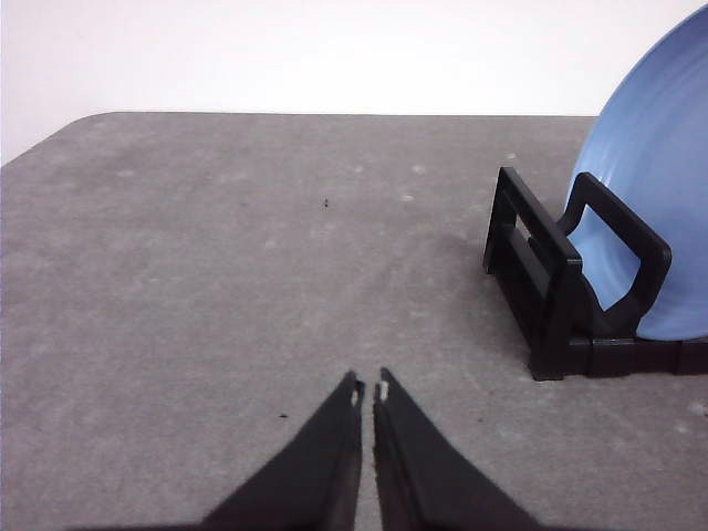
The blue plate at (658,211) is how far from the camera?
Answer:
32.5 cm
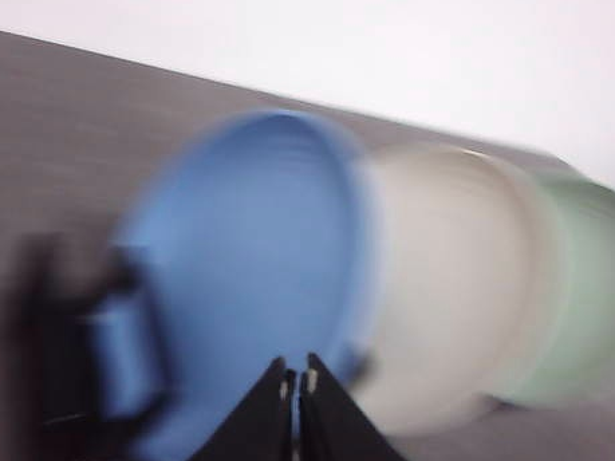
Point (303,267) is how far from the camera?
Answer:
34.2 cm
